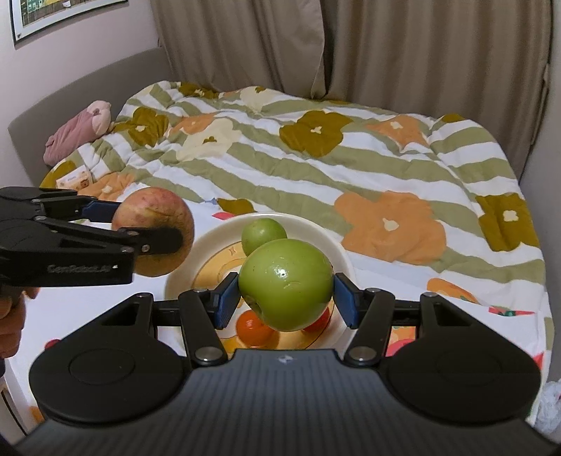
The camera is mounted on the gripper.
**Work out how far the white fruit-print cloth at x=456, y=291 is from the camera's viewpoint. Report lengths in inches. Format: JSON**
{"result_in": 10.7}

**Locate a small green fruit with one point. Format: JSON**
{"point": [264, 233]}

